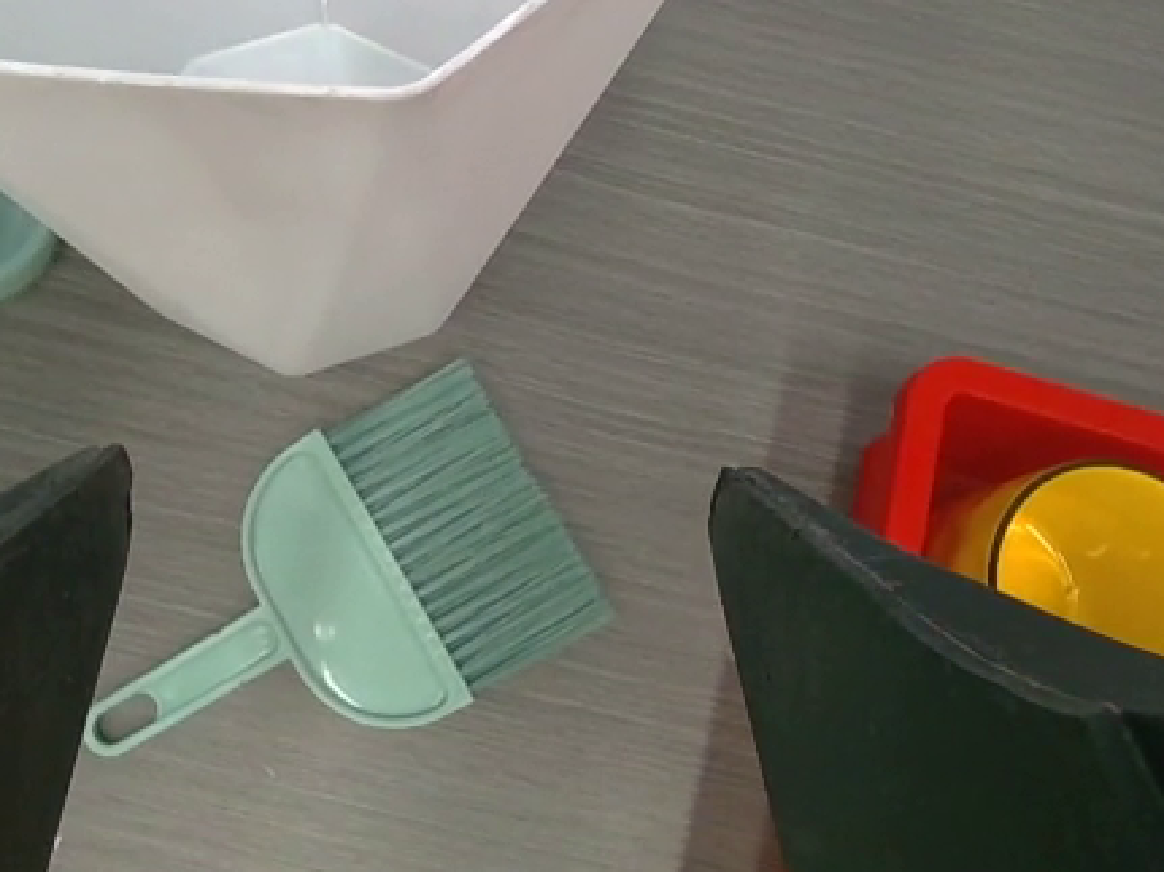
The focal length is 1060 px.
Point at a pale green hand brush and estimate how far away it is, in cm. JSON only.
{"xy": [417, 570], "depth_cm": 41.5}
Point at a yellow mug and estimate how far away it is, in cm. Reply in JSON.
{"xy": [1100, 546], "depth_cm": 38.7}
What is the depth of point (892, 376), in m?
0.446
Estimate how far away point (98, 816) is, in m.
0.387
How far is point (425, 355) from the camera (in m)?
0.439
